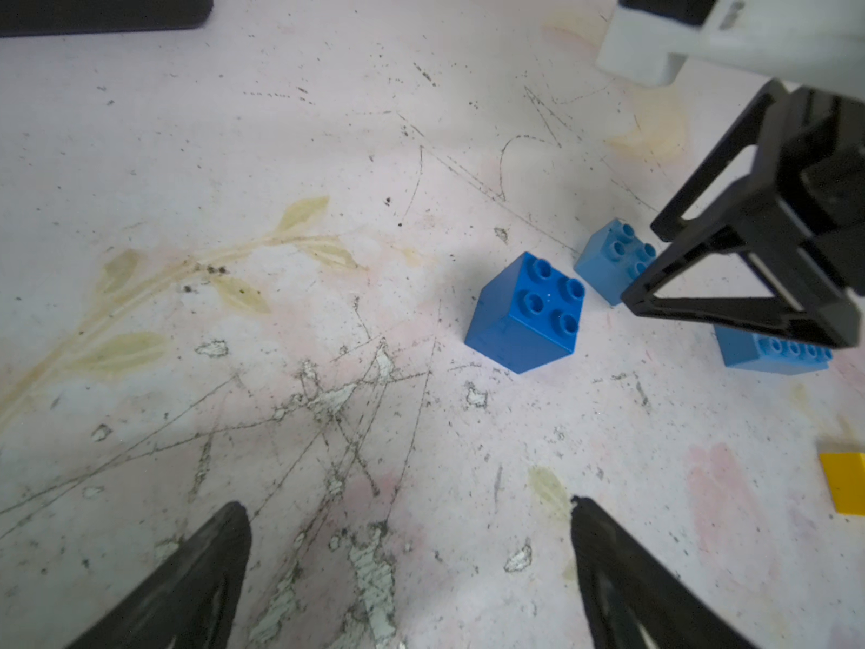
**The small light blue brick seen at (757, 352) right of the gripper?**
yes

**From fingertips to the dark blue lego brick seen at (523, 330), what's the distance? Round it. Reply in plain English.**
It measures 3 in.

**Approach-axis distance from fingertips to the small light blue brick seen at (757, 352), please. Round it. Reply in plain English.**
5 in from the fingertips.

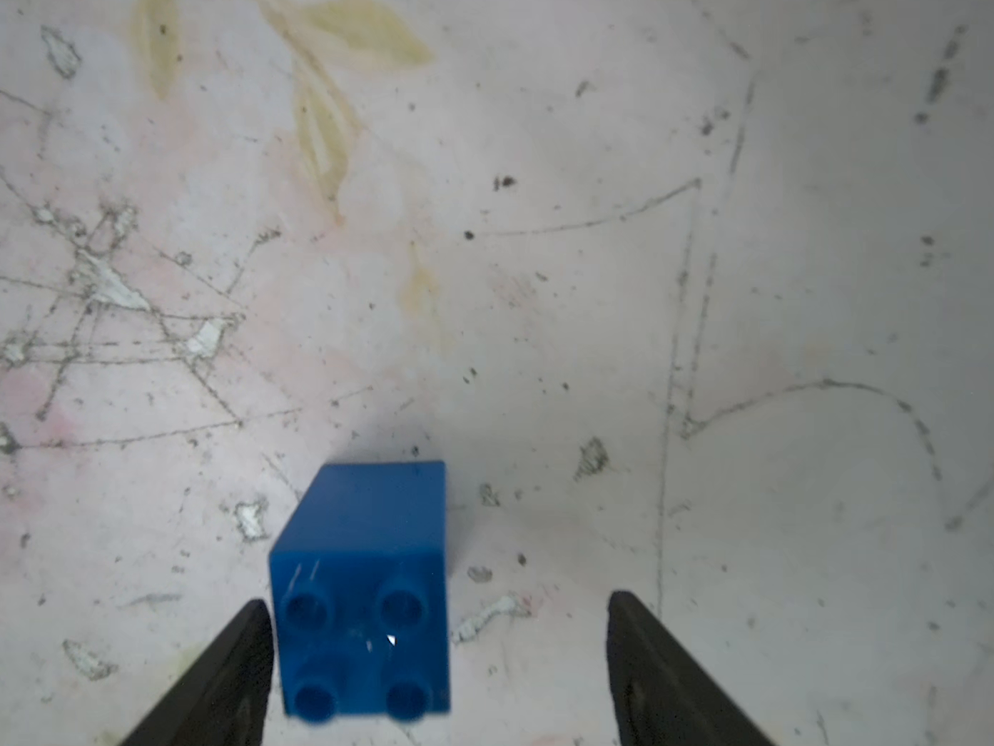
**The dark blue studded plastic brick right of the gripper?**
no

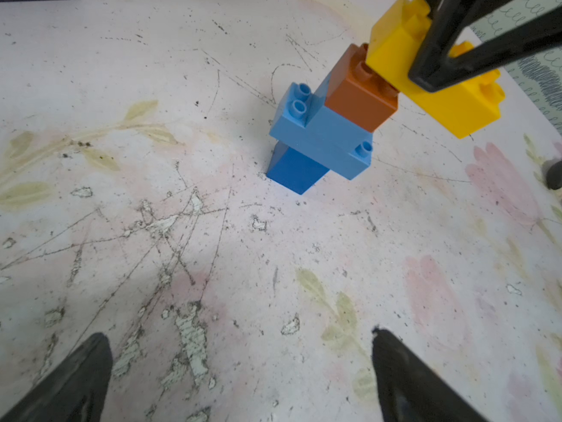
**The yellow brick seen at (463, 106) right of the gripper?**
yes

